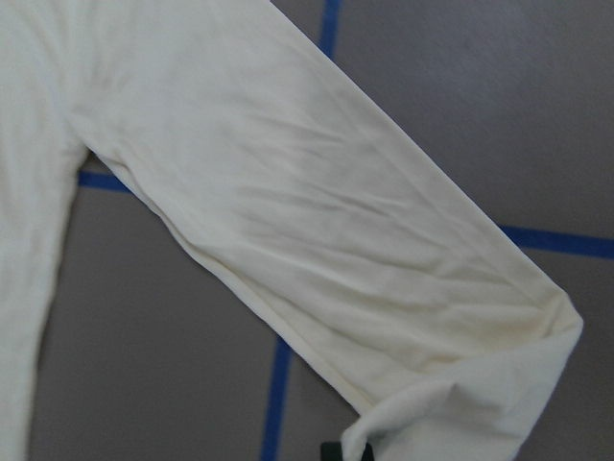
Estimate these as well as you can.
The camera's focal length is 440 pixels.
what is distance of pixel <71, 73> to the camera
29.9 cm, roughly.
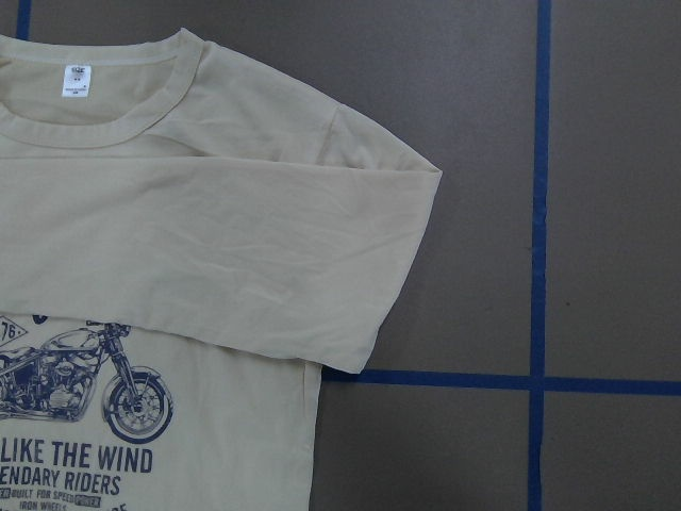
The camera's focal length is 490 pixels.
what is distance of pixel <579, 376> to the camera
34.8 cm, roughly.
